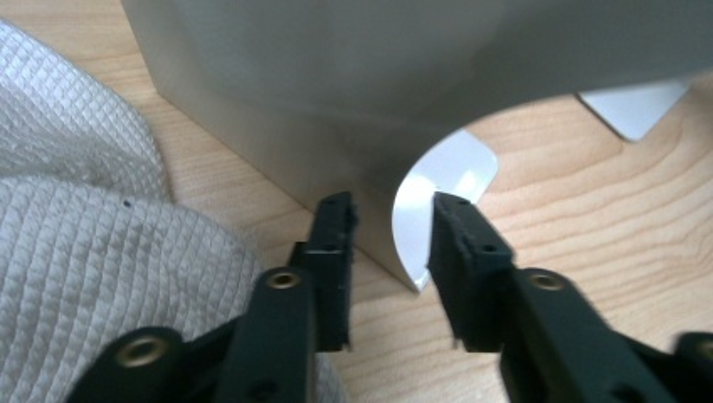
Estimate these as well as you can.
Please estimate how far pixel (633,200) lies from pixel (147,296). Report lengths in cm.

about 21.7 cm

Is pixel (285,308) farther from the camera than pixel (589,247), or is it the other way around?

pixel (589,247)

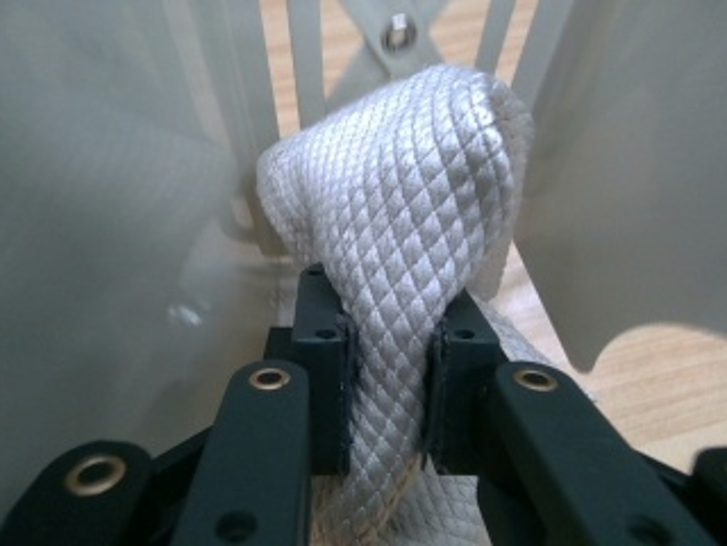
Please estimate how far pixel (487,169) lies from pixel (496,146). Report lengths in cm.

about 0.4 cm

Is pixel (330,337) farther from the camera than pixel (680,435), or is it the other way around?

pixel (680,435)

